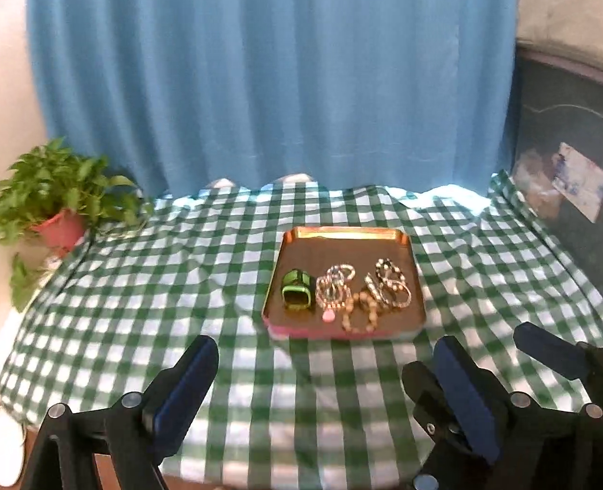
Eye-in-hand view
Of the spot at pixel column 418, row 225 and the spot at pixel column 344, row 36, which one is farther from the camera? Answer: The spot at pixel column 418, row 225.
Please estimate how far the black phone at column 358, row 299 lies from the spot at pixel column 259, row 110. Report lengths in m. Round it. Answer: No black phone in this image.
At which pixel can you see the table, and how far away, in m? Answer: column 178, row 277, 0.53 m
Tell me whether the spot at pixel column 534, row 53 is closer to the camera than the spot at pixel column 247, row 438. Answer: Nope.
Can you tell how far the copper tray is from the camera (m)? Round it. Answer: 0.59 m.
